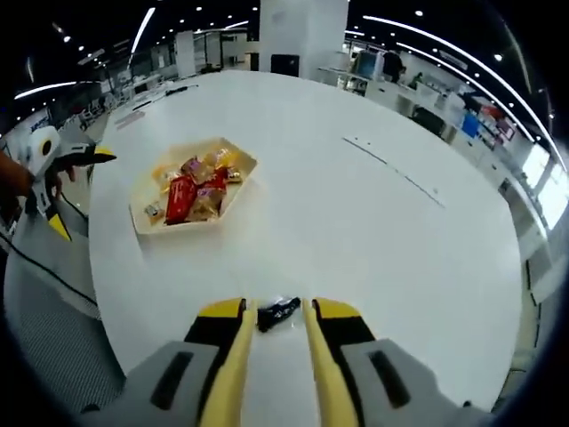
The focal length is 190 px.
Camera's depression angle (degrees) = 50
